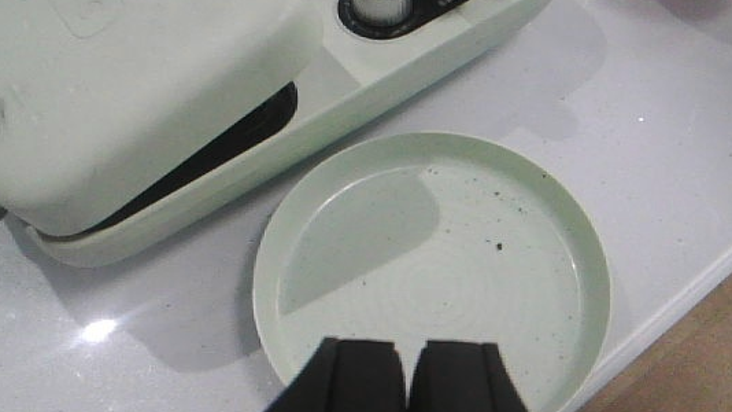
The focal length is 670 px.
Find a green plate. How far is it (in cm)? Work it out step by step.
Pixel: (417, 238)
Edges: (262, 240), (608, 297)
Apparent span = sqrt((608 - 262)^2 + (297 - 240)^2) = 351 px
Real span: about 18.4 cm
Depth = focal length * real span / apparent span = 670 * 18.4 / 351 = 35.1 cm
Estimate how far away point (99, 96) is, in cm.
29.0
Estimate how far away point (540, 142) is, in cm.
41.8
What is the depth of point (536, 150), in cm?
41.4
